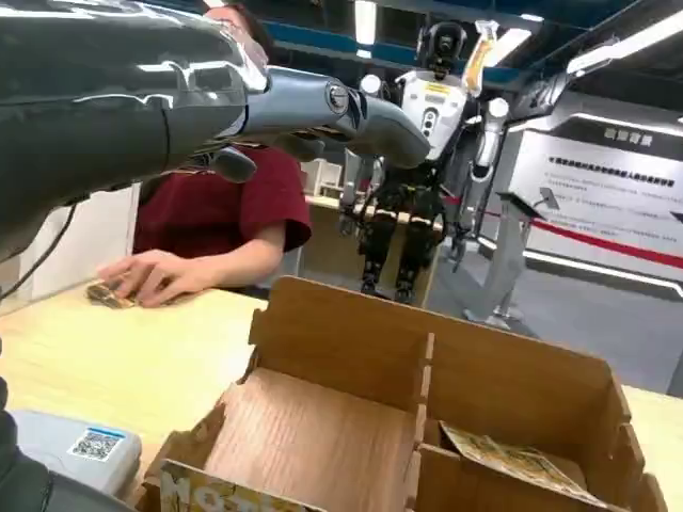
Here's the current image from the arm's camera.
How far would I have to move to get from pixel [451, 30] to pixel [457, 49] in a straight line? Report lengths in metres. Roughly 0.08 meters.
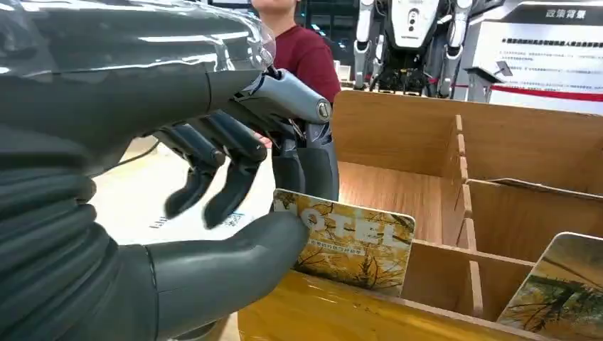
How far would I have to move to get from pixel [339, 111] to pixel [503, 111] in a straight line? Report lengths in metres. Roughly 0.12 meters.
